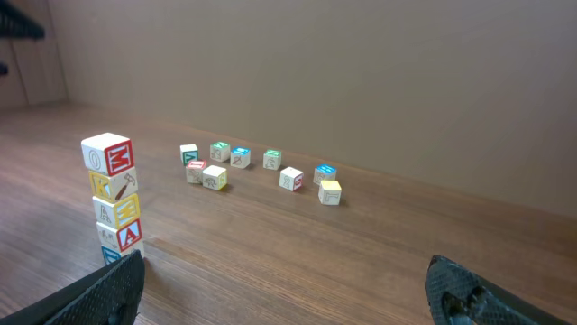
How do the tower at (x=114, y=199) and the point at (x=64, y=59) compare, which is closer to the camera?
The tower at (x=114, y=199).
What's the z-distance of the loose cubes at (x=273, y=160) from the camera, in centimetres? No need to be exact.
58 centimetres.
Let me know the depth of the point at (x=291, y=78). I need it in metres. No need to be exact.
0.63 metres.
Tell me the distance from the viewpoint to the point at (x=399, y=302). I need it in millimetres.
319 millimetres.
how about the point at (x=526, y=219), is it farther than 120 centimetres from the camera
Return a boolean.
False
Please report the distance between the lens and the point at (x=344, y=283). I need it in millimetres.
339 millimetres.
